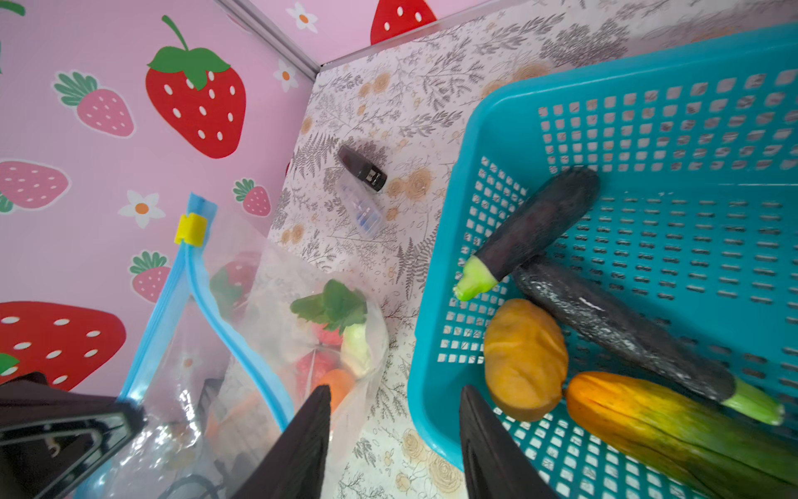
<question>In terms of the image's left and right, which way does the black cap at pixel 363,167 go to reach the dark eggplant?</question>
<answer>right</answer>
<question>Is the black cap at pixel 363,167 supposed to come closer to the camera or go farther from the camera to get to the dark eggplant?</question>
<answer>closer</answer>
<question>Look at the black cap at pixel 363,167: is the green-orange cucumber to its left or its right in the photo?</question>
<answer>right</answer>
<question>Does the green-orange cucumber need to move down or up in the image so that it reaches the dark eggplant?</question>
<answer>up</answer>
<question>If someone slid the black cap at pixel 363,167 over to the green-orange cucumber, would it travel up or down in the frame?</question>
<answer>down</answer>
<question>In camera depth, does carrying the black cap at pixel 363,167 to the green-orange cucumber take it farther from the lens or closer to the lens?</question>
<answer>closer</answer>
